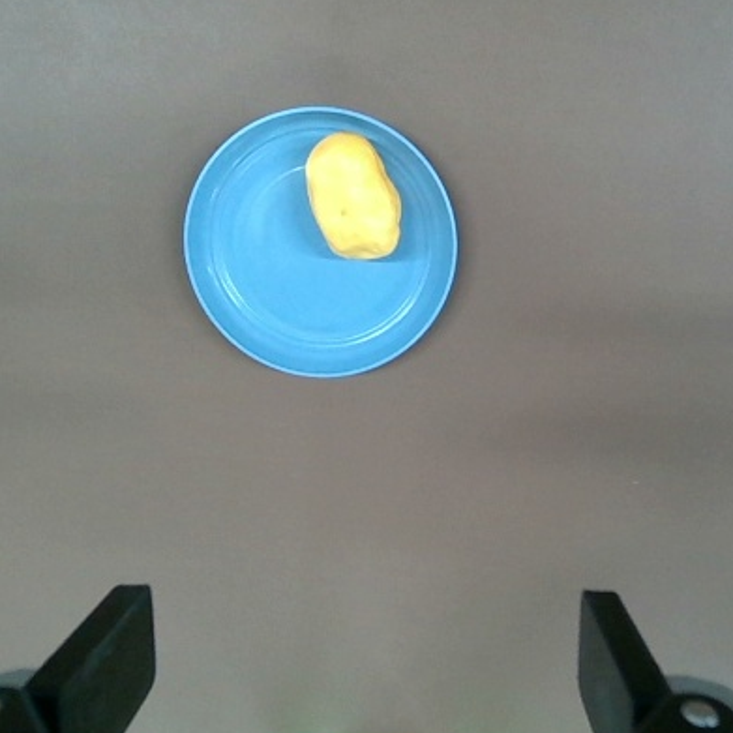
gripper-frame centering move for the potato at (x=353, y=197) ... 3.2 centimeters left; 11.7 centimeters up.
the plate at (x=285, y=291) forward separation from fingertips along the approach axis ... 39.9 centimeters.
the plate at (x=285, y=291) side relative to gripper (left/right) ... Left.
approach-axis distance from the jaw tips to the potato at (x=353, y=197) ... 34.6 centimeters.
